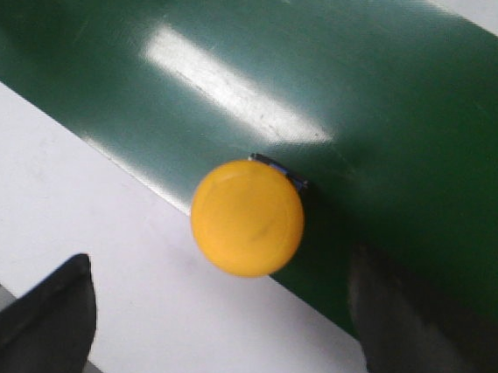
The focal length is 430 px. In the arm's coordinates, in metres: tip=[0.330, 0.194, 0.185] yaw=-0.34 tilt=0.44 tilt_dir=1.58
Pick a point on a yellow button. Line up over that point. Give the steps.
Yellow button: at (248, 210)
Going straight down, the gripper lands at: (236, 270)
Error right in the image: about 0.004 m
Error up in the image: about 0.018 m
Image right, in the arm's axes = (cos(yaw), sin(yaw)) = (cos(-0.34), sin(-0.34)) = (0.943, -0.333)
Image up, in the arm's axes = (-sin(yaw), cos(yaw)) = (0.333, 0.943)
Move = error right * image right + error up * image up = 0.004 * (0.943, -0.333) + 0.018 * (0.333, 0.943) = (0.010, 0.016) m
Goal = tip + move = (0.330, 0.194) + (0.010, 0.016) = (0.340, 0.210) m
Length of the move = sqrt(0.010^2 + 0.016^2) = 0.019 m
Lined up already (within 0.02 m)? 0.019 < 0.02, so yes
